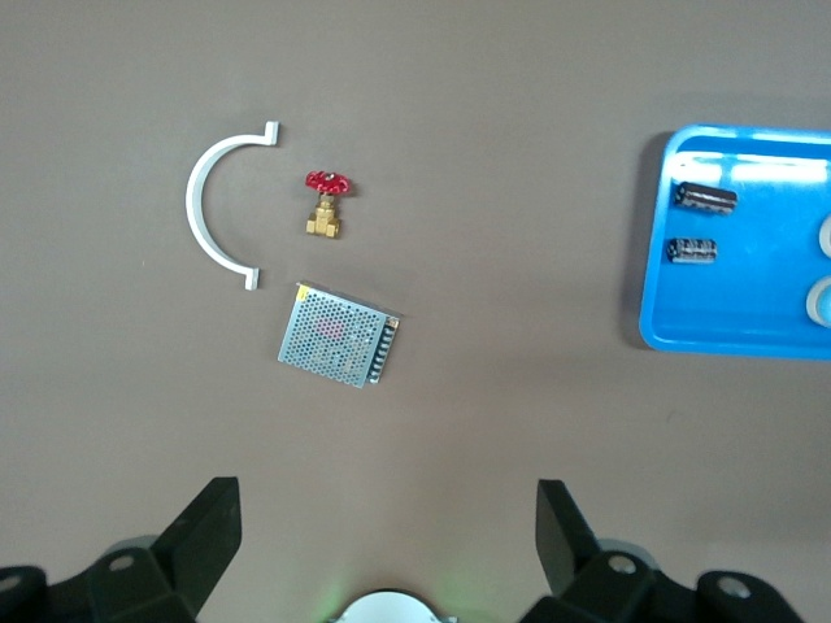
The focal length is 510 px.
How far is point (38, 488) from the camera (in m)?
0.69
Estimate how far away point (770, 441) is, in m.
0.67
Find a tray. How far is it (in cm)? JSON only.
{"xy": [760, 291], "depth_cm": 62.5}
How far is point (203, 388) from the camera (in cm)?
66.0
